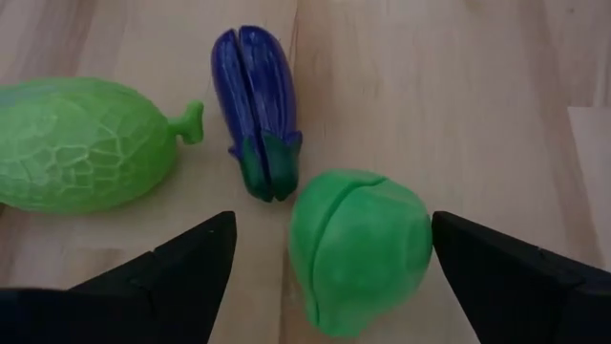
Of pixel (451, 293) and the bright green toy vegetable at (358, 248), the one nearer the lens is the bright green toy vegetable at (358, 248).
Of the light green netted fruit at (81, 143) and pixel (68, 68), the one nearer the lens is the light green netted fruit at (81, 143).
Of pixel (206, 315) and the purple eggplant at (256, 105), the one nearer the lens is pixel (206, 315).
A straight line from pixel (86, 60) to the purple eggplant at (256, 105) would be 11.0 cm long.
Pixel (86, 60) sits 16.1 cm from the camera.
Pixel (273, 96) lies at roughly 12.4 cm from the camera.
